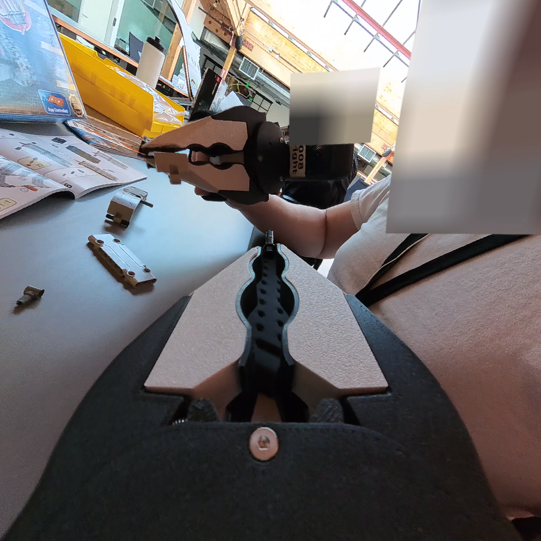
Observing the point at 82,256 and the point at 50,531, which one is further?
the point at 82,256

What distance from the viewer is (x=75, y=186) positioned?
28.7cm

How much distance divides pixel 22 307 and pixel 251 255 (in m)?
0.159

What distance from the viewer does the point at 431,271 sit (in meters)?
0.273

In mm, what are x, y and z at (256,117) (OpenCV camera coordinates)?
(-14, -152, 247)

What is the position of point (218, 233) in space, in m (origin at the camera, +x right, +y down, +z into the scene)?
(-0.087, -0.063, 0.420)

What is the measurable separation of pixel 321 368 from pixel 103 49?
136.23 inches

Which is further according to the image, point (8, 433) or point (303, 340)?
point (8, 433)

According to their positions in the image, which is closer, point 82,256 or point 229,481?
point 229,481

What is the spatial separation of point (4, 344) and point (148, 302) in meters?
0.090

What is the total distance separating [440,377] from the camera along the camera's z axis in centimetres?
21.3

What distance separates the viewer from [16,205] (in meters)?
0.211

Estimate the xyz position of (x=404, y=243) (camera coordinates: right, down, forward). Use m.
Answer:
(0.169, -0.034, 0.314)

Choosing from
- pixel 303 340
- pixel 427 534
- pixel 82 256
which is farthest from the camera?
pixel 82 256

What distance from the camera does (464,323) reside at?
0.218 metres

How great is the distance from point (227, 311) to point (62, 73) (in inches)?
20.07

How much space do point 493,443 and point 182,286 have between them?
298mm

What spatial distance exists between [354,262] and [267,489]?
33.6 cm

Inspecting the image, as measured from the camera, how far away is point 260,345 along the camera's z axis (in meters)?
0.221

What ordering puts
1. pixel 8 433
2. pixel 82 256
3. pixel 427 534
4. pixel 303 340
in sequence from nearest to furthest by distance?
1. pixel 427 534
2. pixel 303 340
3. pixel 8 433
4. pixel 82 256

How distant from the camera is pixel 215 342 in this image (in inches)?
3.01

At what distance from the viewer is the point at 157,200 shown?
1.297 ft

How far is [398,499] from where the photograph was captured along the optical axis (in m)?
0.043
